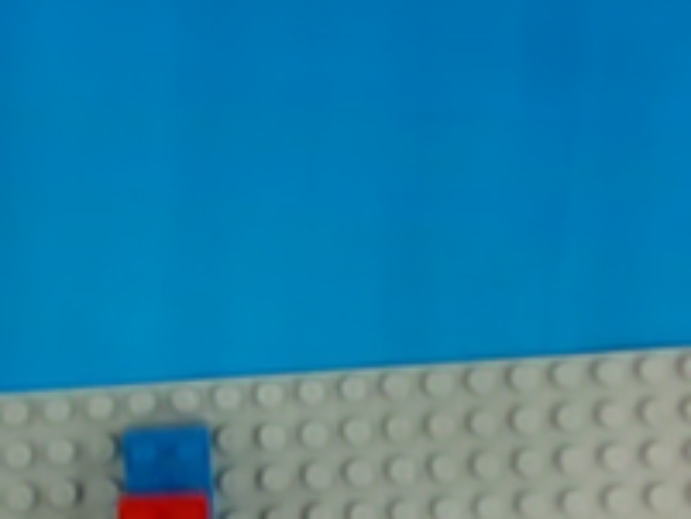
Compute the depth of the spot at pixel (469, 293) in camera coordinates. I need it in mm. I'd say 299 mm.
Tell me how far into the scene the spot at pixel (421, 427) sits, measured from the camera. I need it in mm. That's 298 mm.
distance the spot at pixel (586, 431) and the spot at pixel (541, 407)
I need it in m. They're about 0.010 m apart.
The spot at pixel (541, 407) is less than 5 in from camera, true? no
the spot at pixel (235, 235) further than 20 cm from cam yes
